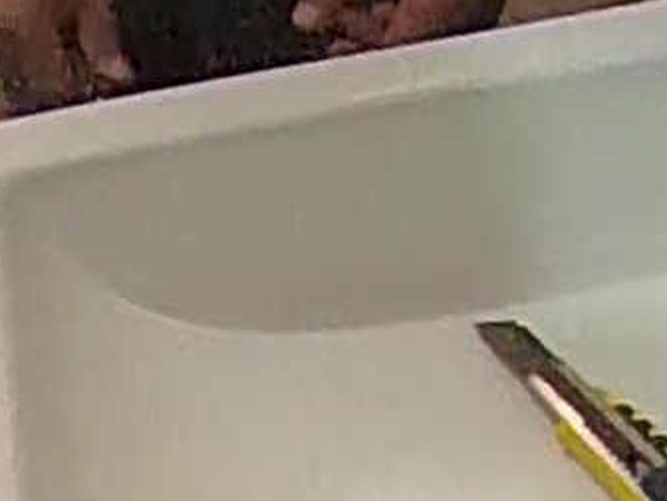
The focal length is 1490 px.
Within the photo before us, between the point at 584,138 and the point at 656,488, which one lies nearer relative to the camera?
the point at 656,488

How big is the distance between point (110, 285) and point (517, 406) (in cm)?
17.3

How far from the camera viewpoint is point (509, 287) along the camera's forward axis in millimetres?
654

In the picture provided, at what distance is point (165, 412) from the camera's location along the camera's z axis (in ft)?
1.891

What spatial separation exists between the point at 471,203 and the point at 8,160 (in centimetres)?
19.8

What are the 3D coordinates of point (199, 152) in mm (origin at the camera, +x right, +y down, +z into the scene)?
(-55, -40, 617)

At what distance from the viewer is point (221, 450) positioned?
1.855 ft

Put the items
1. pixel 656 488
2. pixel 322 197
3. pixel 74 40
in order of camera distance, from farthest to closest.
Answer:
pixel 74 40 → pixel 322 197 → pixel 656 488

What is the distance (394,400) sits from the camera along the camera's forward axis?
61.8cm

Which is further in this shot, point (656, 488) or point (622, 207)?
point (622, 207)

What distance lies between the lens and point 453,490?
594 millimetres

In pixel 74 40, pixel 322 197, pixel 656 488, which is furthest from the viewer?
pixel 74 40

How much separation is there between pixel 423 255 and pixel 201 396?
12.3 centimetres

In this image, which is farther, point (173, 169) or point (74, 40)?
point (74, 40)

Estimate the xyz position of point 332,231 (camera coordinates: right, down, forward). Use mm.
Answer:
(-1, -8, 640)

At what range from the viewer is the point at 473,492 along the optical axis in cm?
59.2

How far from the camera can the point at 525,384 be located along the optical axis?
62.1 cm

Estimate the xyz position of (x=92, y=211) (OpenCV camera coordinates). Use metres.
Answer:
(-0.098, -0.016, 0.604)

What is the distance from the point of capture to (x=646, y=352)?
659 millimetres

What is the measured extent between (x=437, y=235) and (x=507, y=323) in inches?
1.88

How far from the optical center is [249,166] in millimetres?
625

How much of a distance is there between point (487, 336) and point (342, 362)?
6.5 cm
